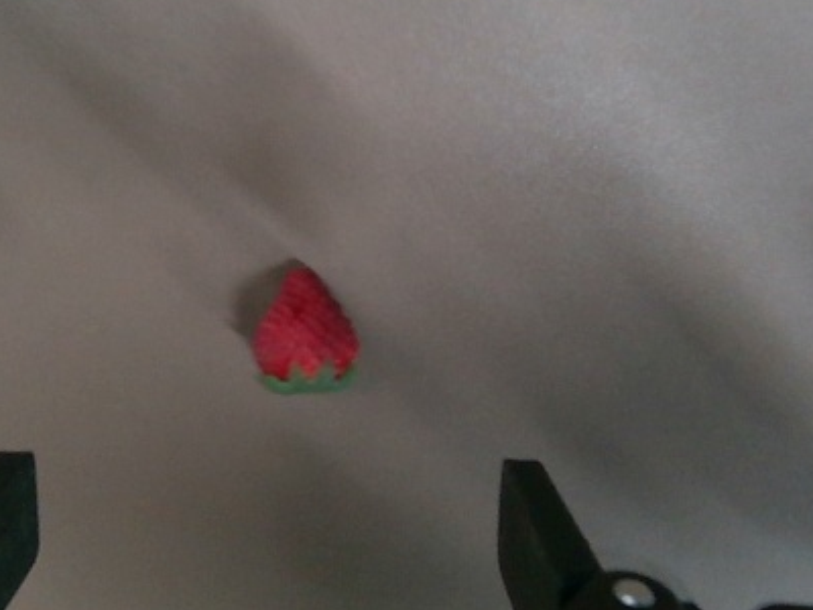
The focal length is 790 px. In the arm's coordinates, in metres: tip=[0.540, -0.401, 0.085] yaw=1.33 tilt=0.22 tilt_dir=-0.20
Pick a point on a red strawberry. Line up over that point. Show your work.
Red strawberry: pixel (305, 340)
Where the gripper would land: (280, 354)
Error right in the image: about 0.007 m
Error up in the image: about 0.004 m
Image right, in the arm's axes = (cos(yaw), sin(yaw)) = (cos(1.33), sin(1.33)) = (0.238, 0.971)
Image up, in the arm's axes = (-sin(yaw), cos(yaw)) = (-0.971, 0.238)
Move = error right * image right + error up * image up = 0.007 * (0.238, 0.971) + 0.004 * (-0.971, 0.238) = (-0.002, 0.008) m
Target = tip + move = (0.540, -0.401) + (-0.002, 0.008) = (0.538, -0.393) m
Distance to move = sqrt((-0.002)^2 + 0.008^2) = 0.008 m
Lined up before moving (within 0.02 m)? 0.008 < 0.02, so yes
